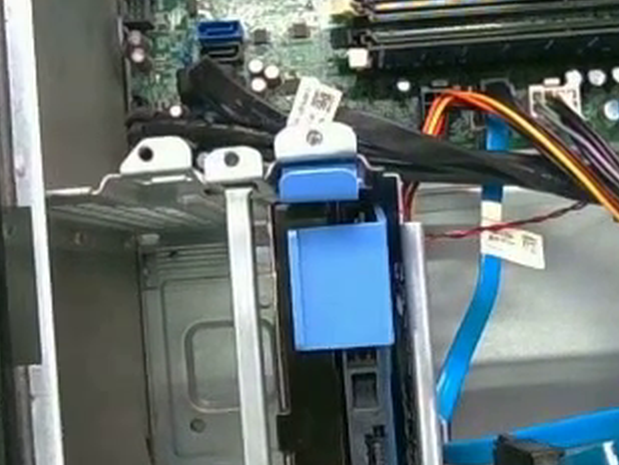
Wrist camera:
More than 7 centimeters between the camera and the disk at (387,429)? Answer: yes
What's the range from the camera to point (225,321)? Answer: Roughly 32.6 centimeters from the viewpoint.
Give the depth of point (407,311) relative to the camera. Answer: It's roughly 18.1 centimeters from the lens.
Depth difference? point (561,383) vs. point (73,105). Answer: Looks like 7.9 centimeters.
